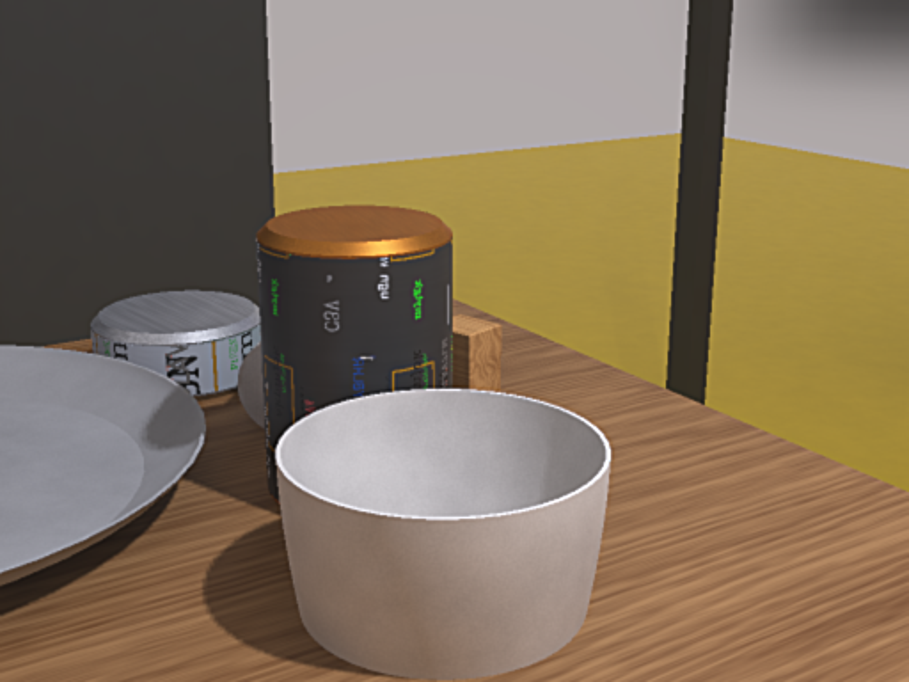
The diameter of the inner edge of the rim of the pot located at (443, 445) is 10 cm.
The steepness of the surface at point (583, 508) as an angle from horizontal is 88 deg.
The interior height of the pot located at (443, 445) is 5 cm.
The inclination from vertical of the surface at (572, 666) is 90 deg.
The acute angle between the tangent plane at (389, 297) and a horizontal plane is 90 deg.
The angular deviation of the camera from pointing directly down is 72 deg.
